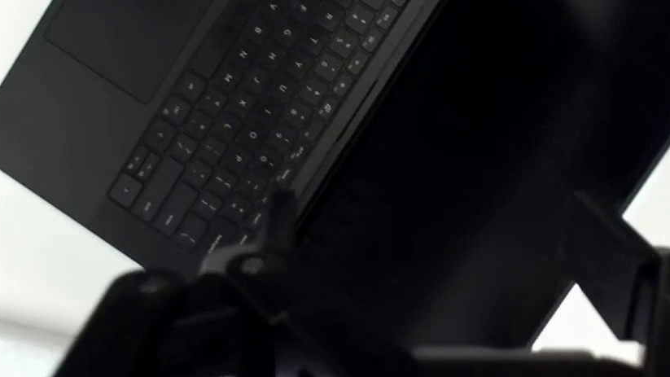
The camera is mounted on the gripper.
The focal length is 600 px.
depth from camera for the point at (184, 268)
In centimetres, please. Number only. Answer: 40.7
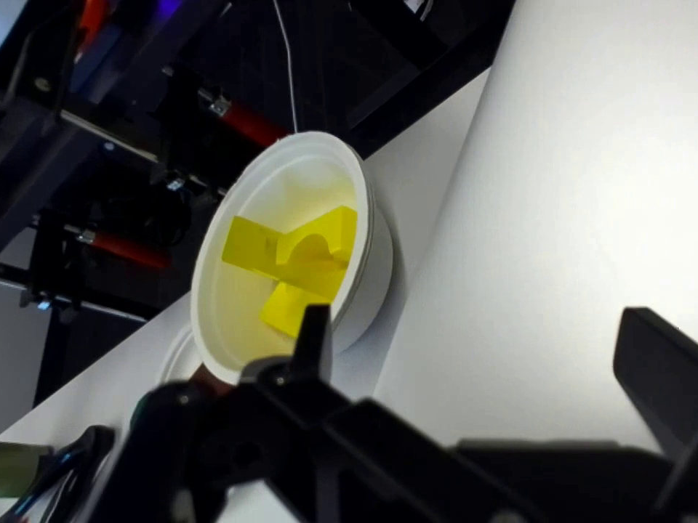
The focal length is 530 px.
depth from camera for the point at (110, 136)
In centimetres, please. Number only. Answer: 32.6
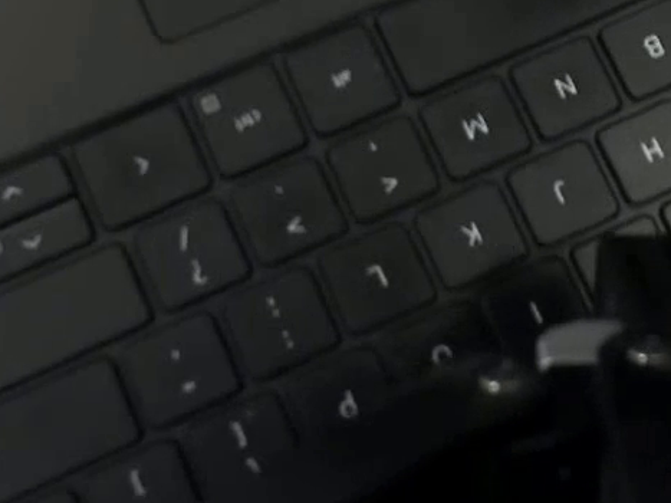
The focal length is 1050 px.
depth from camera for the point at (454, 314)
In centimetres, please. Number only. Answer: 18.9
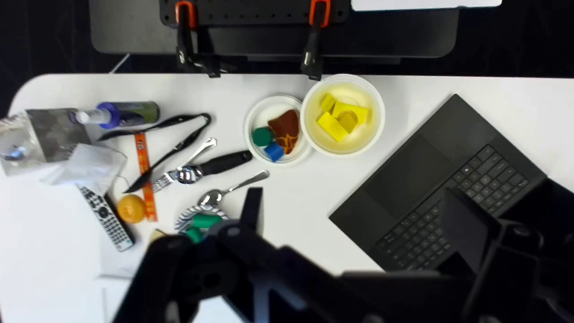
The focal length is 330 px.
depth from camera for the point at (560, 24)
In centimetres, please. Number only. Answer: 124.2
